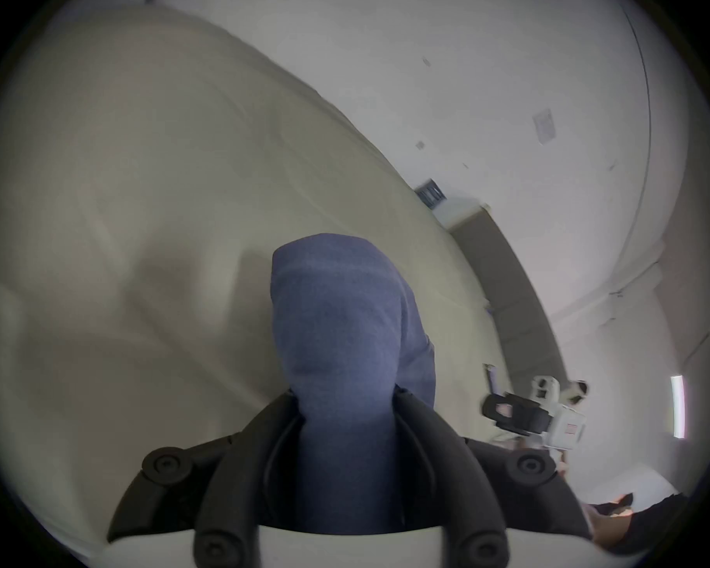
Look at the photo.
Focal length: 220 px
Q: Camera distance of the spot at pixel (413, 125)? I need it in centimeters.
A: Roughly 87.5 centimeters.
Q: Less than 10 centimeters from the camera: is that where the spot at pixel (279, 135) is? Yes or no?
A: No.
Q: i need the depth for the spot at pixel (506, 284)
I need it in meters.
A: It's roughly 0.975 meters from the lens.
